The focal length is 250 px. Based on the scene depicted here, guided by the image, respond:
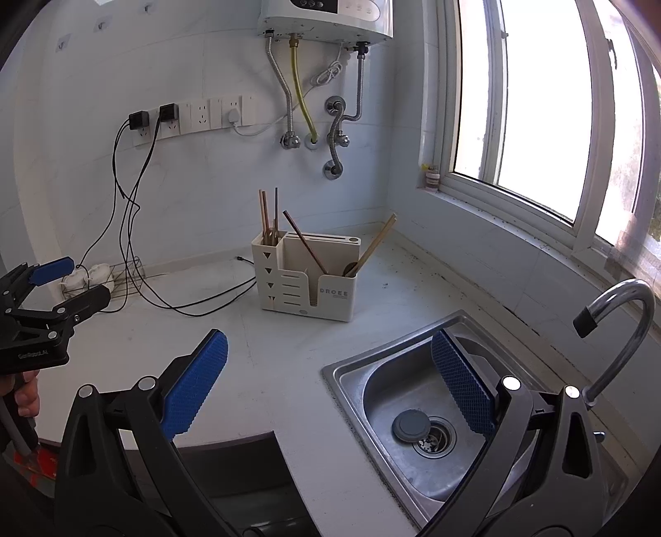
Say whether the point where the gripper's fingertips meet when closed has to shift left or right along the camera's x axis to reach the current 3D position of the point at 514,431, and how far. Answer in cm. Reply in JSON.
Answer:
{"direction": "right", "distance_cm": 5.2}

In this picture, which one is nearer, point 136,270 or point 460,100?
point 460,100

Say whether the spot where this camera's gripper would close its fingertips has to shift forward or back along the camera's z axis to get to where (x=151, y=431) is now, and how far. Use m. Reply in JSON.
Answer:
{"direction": "back", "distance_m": 0.084}

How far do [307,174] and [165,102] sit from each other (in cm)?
48.5

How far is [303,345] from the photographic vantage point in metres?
0.48

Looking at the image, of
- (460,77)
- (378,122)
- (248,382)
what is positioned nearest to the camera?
(248,382)

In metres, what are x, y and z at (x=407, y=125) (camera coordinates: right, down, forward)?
(0.251, -0.432, 0.702)

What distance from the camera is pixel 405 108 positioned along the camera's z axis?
686 millimetres

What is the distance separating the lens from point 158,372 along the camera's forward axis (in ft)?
1.26

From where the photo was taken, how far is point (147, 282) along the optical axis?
0.64 metres

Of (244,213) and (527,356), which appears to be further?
(244,213)

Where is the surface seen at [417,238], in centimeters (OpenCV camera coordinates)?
(29.1, -7.4, 79.4)

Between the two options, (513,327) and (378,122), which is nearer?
(513,327)

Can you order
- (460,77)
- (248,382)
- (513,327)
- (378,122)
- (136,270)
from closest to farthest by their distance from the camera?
(248,382)
(513,327)
(460,77)
(136,270)
(378,122)

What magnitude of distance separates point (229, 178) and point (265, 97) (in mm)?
251

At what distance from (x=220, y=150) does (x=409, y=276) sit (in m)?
0.64

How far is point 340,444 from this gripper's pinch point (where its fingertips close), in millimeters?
297

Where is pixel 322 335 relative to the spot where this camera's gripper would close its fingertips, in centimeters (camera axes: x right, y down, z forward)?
(-1.4, 11.7, 38.0)

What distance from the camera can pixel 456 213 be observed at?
625 millimetres

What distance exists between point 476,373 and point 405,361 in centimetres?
46.0

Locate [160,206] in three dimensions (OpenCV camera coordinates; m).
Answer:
(-0.482, -0.156, 0.601)

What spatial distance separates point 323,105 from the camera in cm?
65.2

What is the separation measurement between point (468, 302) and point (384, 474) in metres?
0.49

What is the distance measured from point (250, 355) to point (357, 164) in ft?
2.15

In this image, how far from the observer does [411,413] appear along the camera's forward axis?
18.85 inches

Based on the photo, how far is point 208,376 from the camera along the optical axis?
0.09m

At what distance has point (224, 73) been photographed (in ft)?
1.62
